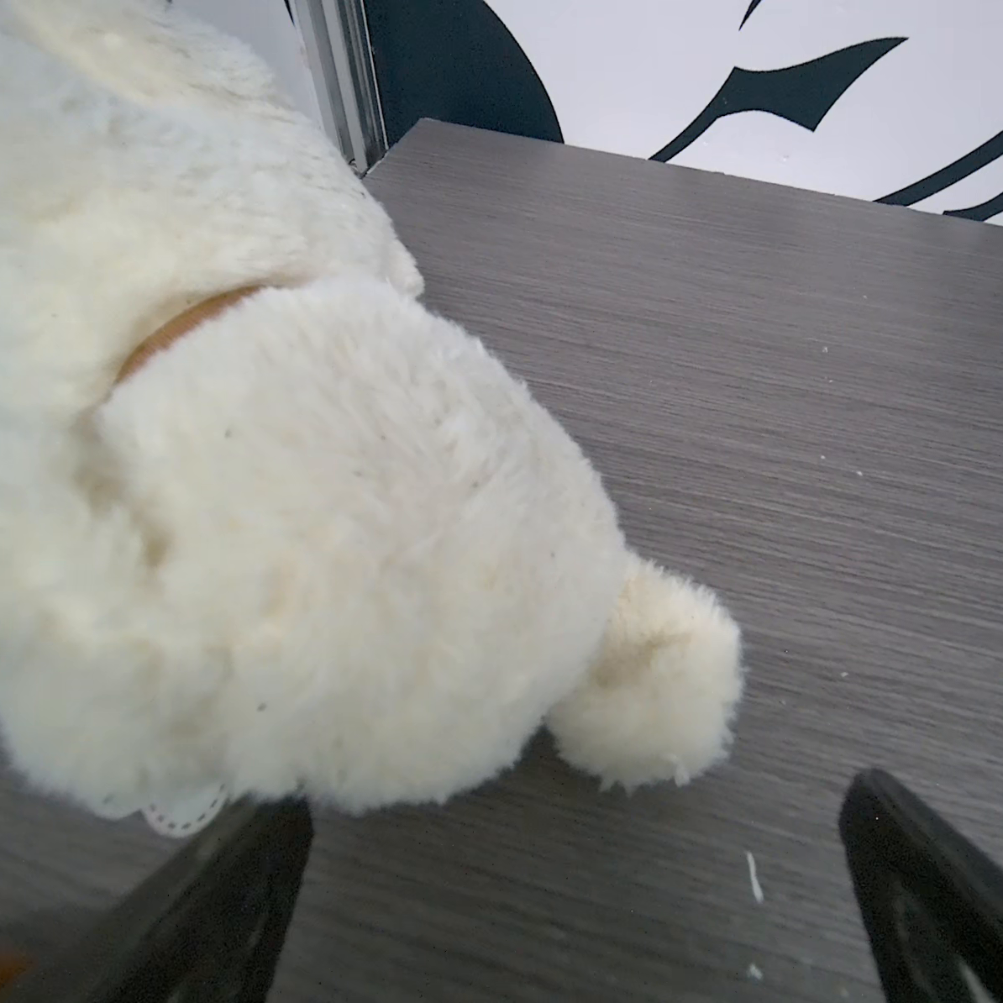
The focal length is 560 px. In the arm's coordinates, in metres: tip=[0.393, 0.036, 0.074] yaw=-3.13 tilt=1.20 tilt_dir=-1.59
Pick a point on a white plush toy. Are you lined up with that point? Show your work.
White plush toy: pixel (199, 489)
Spot straight below the gripper: (544, 877)
Gap right in the image: about -0.057 m
Gap up in the image: about 0.031 m
Image right, in the arm's axes = (cos(yaw), sin(yaw)) = (cos(-3.13), sin(-3.13)) = (-1.000, -0.012)
Image up, in the arm's axes = (-sin(yaw), cos(yaw)) = (0.012, -1.000)
Move = gap right * image right + gap up * image up = -0.057 * (-1.000, -0.012) + 0.031 * (0.012, -1.000) = (0.057, -0.030) m
Target = tip + move = (0.393, 0.036) + (0.057, -0.030) = (0.450, 0.006) m
Distance to move = sqrt(0.057^2 + (-0.030)^2) = 0.064 m
Lined up (within 0.02 m)? 0.064 >= 0.02, so no
